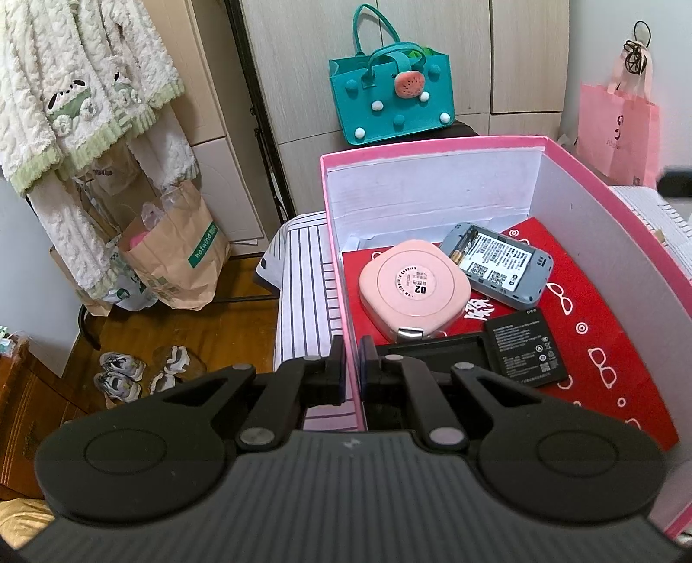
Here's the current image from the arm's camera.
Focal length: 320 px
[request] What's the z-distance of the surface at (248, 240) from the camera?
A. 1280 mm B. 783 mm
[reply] A. 1280 mm
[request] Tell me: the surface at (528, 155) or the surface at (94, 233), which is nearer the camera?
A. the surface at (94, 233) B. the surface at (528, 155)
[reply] B. the surface at (528, 155)
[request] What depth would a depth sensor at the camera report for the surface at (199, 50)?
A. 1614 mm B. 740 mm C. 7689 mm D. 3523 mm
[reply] B. 740 mm
